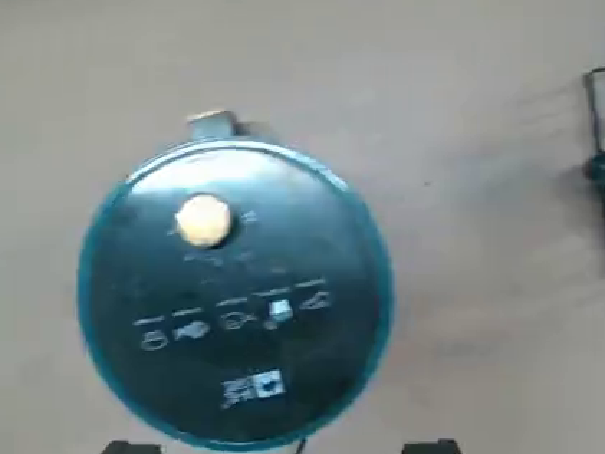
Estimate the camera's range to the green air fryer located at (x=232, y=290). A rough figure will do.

36 cm

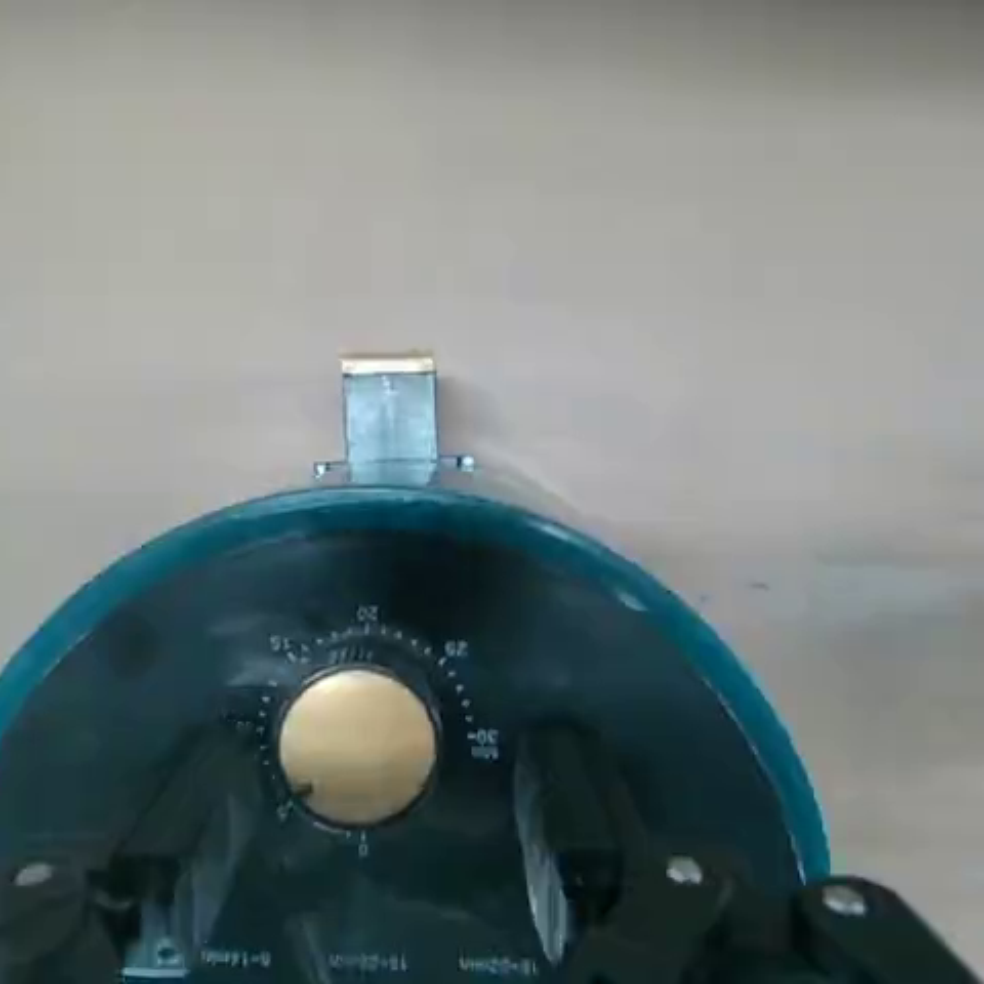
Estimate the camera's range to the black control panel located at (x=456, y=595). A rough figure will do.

17 cm

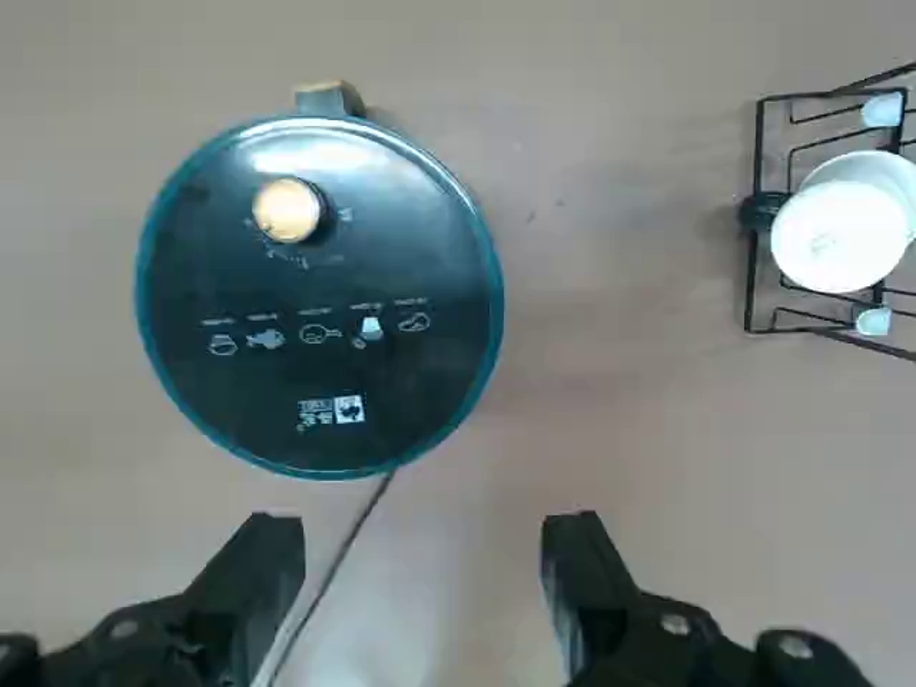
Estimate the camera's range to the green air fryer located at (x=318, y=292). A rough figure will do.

31 cm

